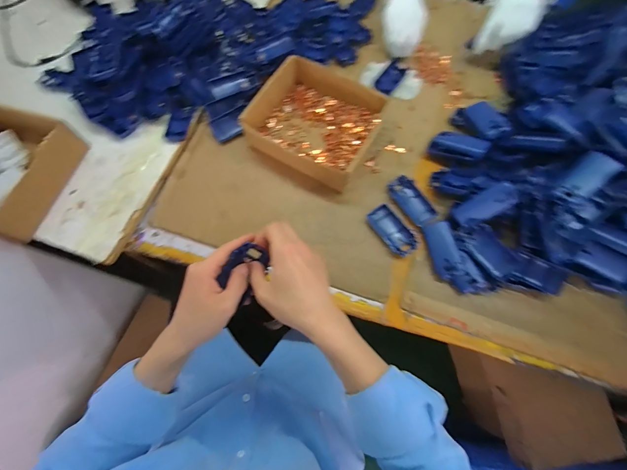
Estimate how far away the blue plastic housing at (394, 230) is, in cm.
52.4
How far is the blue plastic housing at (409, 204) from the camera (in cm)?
53.6
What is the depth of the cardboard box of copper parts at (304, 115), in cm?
56.4
